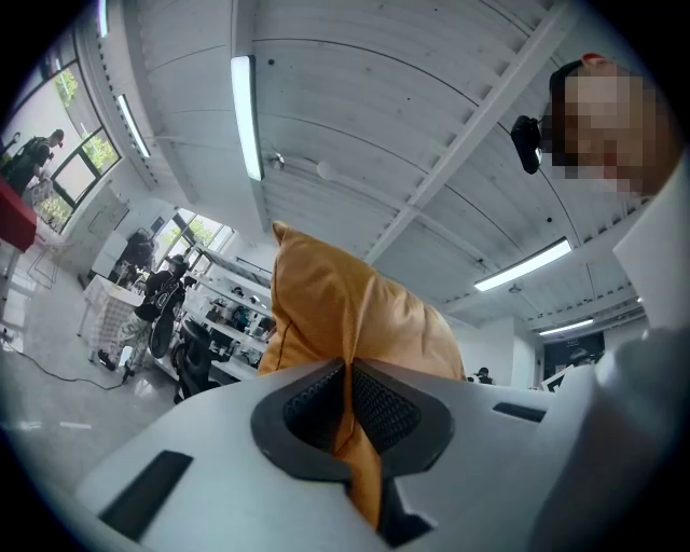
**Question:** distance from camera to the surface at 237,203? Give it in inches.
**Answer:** 94.5 in

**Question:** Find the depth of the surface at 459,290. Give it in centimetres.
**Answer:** 266.6 cm

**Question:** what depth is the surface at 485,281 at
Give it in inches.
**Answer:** 63.1 in

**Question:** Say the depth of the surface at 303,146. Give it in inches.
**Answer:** 53.7 in

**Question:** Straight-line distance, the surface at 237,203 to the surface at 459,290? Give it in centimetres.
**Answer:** 429.9 cm

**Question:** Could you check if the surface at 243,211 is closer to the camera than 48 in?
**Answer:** no

